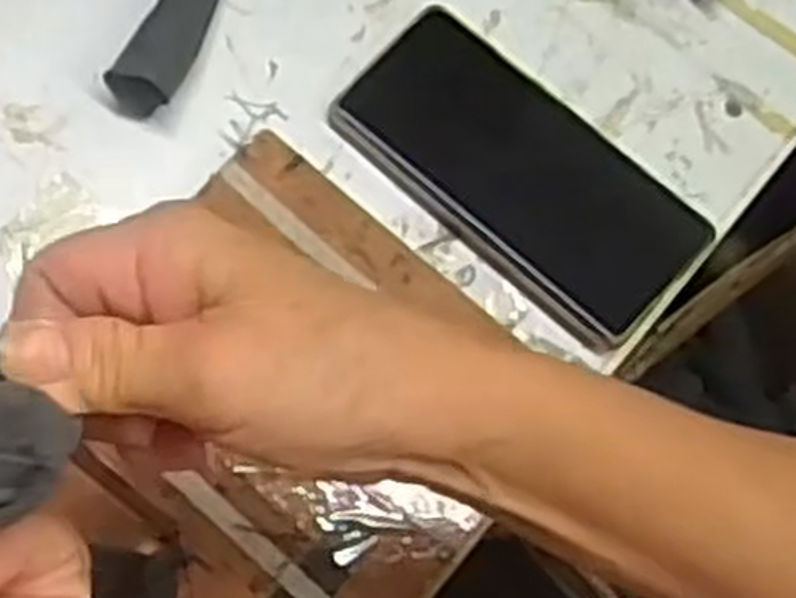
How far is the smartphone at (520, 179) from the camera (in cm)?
51.8
